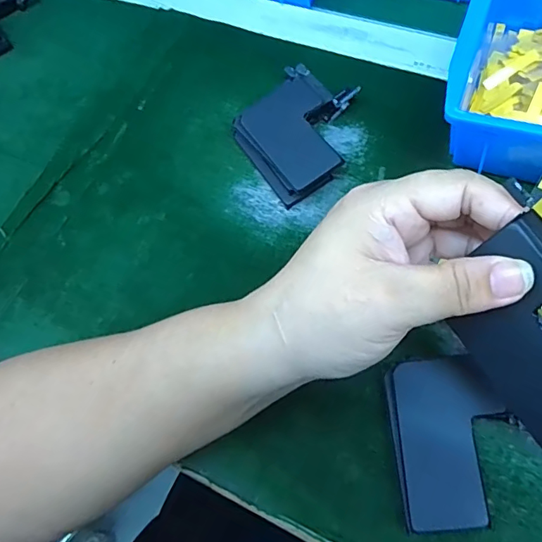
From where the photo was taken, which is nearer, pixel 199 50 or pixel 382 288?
pixel 382 288

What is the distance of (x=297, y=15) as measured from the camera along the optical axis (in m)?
0.38

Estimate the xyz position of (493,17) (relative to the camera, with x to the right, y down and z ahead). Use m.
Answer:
(0.162, -0.184, 0.310)

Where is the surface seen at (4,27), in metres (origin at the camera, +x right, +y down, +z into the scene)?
(-0.240, -0.228, 0.457)

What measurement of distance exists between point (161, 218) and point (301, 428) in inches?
6.53

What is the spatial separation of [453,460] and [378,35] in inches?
11.97

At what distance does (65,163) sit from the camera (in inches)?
14.76

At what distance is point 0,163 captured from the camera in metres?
0.39

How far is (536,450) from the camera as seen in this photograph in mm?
241

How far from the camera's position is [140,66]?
395 millimetres

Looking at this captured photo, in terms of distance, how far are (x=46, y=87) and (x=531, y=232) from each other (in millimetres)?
401

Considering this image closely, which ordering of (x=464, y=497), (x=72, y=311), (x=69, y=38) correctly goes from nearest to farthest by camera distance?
(x=464, y=497)
(x=72, y=311)
(x=69, y=38)

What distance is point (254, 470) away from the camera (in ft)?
0.90

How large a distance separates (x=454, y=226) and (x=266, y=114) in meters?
0.18

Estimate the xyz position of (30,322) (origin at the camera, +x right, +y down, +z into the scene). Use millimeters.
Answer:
(-148, 29, 337)

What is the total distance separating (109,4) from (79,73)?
0.279 feet

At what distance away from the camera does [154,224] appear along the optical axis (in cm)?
34.1

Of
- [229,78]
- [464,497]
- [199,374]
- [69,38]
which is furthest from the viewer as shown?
[69,38]

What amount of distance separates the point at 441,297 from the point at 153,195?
0.24 metres

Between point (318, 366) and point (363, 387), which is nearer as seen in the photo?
point (318, 366)

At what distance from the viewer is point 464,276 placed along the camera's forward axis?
0.17m

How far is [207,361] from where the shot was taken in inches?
8.01

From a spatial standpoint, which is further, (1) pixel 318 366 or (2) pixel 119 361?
(2) pixel 119 361
